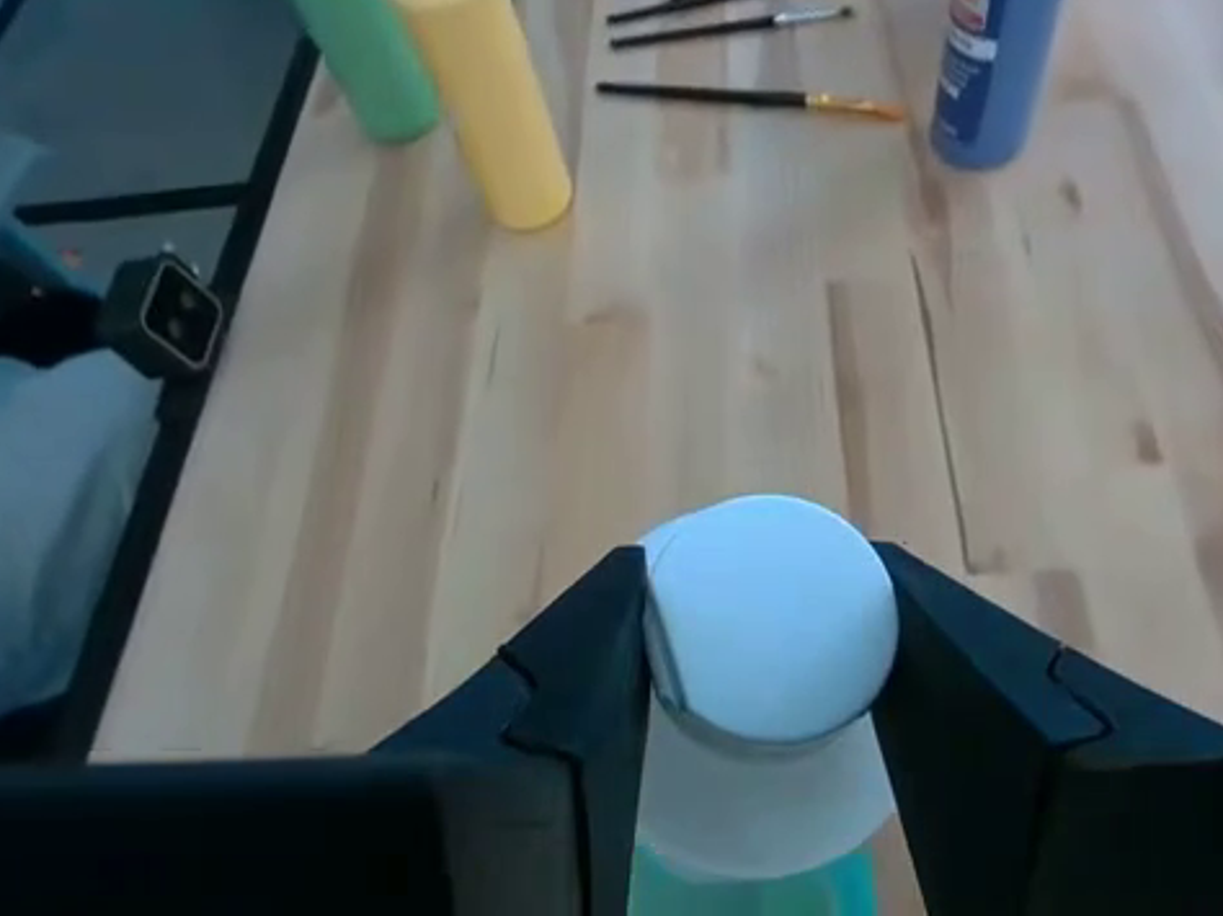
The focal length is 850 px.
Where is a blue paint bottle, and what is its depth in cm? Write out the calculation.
Location: (997, 37)
Endpoints: (943, 67), (1040, 82)
Size in the image = sqrt((1040 - 943)^2 + (82 - 67)^2) = 98 px
Actual size: about 4.5 cm
Distance = focal length * actual size / size in the image = 850 * 4.5 / 98 = 39.0 cm
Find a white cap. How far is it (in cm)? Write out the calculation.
Location: (775, 607)
Endpoints: (656, 687), (878, 687)
Size in the image = 878 - 656 = 222 px
Actual size: about 2.4 cm
Distance = focal length * actual size / size in the image = 850 * 2.4 / 222 = 9.2 cm
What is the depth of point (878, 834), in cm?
29.1
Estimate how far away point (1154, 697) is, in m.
0.07
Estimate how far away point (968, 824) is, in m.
0.07
